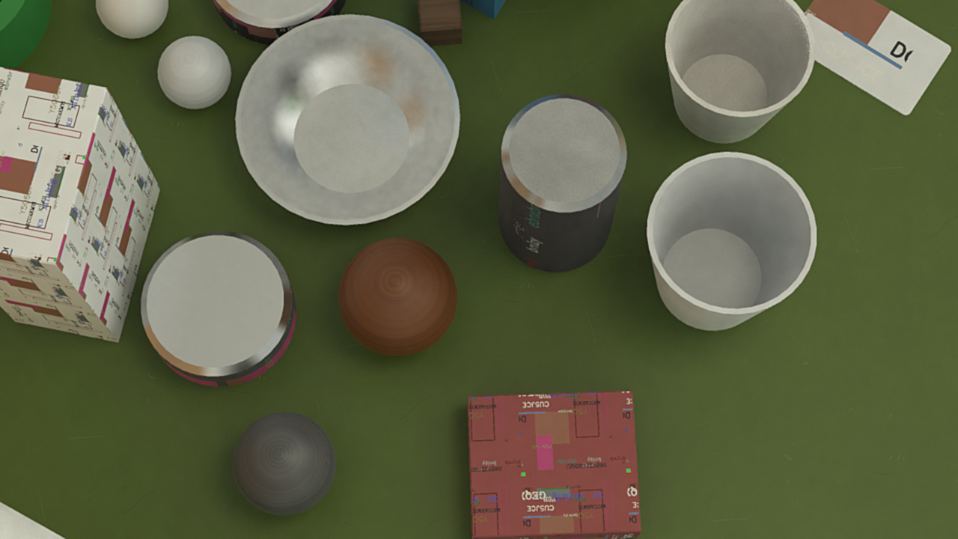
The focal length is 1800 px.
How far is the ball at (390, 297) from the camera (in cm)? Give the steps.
True size ≈ 6.5 cm
Opposite edges: (338, 297), (456, 297)
Apparent size = 456 - 338 = 118 px
Depth = focal length * true size / apparent size = 1800 * 6.5 / 118 = 99.2 cm
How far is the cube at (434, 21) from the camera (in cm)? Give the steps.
True size ≈ 2.4 cm
Opposite edges: (420, 23), (460, 20)
Apparent size = sqrt((460 - 420)^2 + (23 - 20)^2) = 40 px
Depth = focal length * true size / apparent size = 1800 * 2.4 / 40 = 108.0 cm
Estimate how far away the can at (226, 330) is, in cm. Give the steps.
True size ≈ 8.8 cm
Opposite edges: (189, 236), (247, 381)
Apparent size = sqrt((247 - 189)^2 + (381 - 236)^2) = 156 px
Depth = focal length * true size / apparent size = 1800 * 8.8 / 156 = 101.5 cm
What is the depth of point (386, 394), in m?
1.029
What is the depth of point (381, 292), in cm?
97.8
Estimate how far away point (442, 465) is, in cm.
101.8
